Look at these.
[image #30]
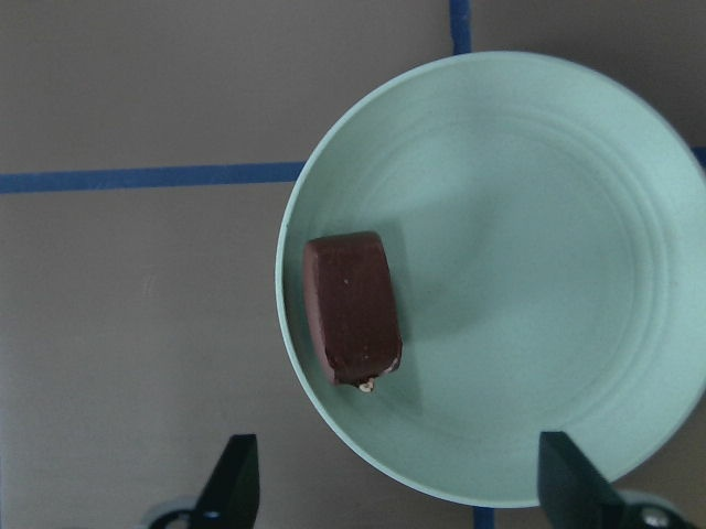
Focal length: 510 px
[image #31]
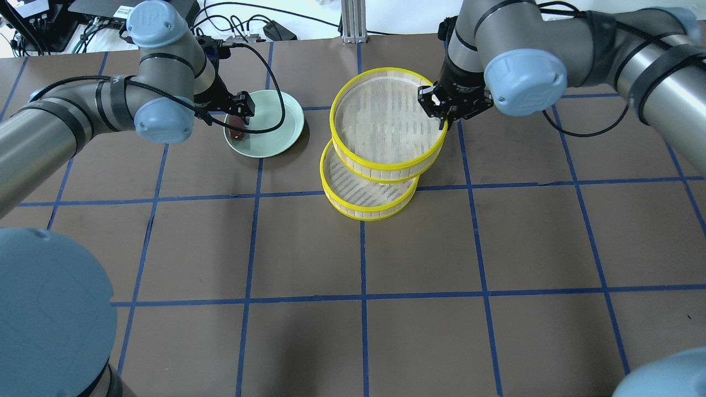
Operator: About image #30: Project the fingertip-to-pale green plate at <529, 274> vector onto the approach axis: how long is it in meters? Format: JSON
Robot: {"result_m": 0.092}
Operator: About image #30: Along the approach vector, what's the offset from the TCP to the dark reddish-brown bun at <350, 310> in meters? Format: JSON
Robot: {"result_m": 0.054}
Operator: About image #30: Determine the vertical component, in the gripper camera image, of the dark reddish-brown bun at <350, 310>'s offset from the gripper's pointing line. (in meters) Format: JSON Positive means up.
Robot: {"up_m": 0.034}
